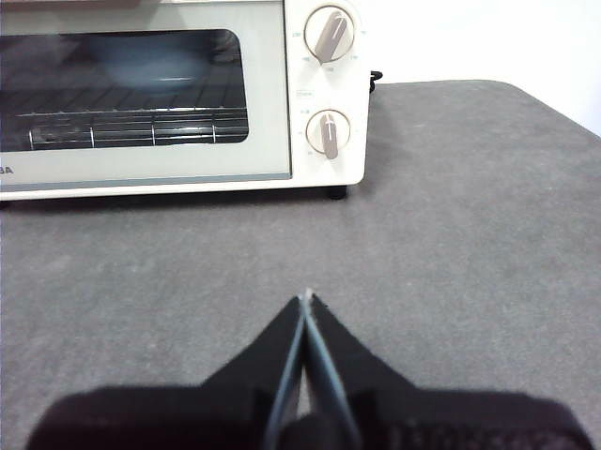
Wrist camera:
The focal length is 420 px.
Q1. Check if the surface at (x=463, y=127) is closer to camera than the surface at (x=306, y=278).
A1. no

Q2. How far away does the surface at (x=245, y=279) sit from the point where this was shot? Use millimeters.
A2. 312 mm

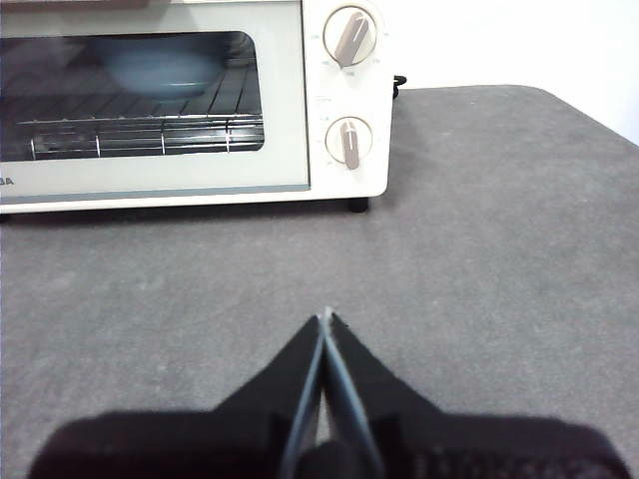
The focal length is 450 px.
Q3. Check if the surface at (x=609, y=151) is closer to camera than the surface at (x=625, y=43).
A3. yes

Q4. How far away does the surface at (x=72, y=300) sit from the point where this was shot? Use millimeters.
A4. 307 mm

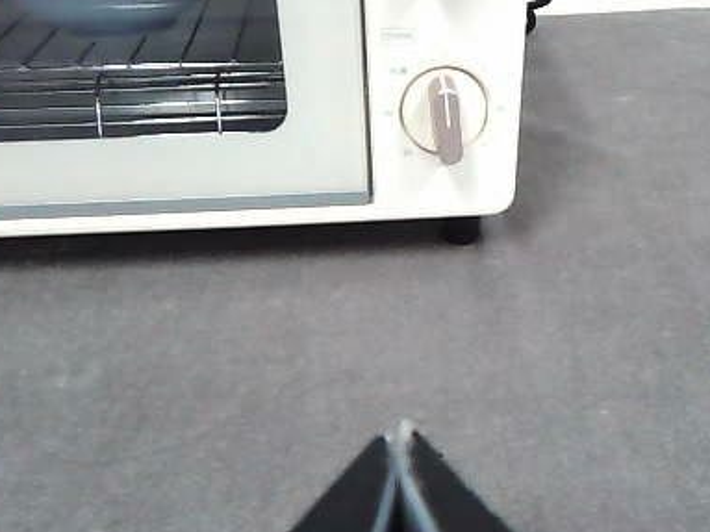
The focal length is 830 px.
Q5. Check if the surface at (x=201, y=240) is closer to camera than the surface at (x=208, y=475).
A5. no

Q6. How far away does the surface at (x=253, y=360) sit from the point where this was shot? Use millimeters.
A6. 335 mm

